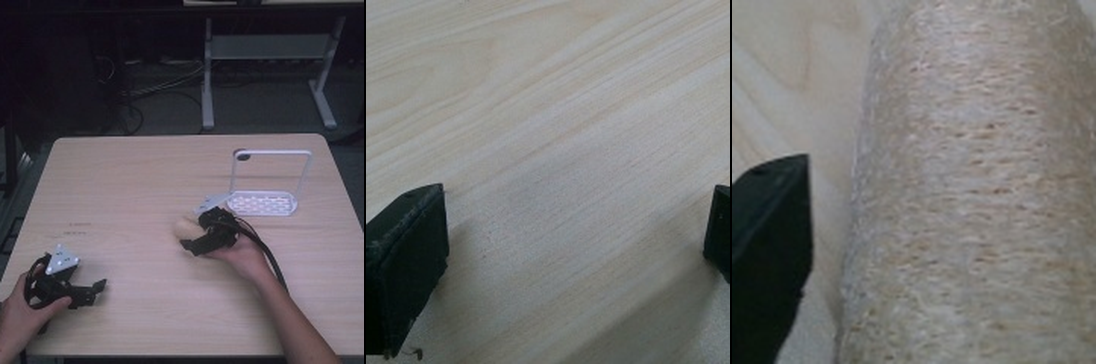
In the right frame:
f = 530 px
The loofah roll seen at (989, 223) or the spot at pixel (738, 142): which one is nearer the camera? The loofah roll seen at (989, 223).
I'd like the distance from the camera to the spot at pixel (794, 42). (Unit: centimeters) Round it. 14 cm.
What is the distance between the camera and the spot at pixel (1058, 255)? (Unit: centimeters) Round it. 7 cm.
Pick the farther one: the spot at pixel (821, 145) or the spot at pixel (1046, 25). The spot at pixel (821, 145).
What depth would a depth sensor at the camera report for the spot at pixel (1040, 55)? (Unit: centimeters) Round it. 8 cm.
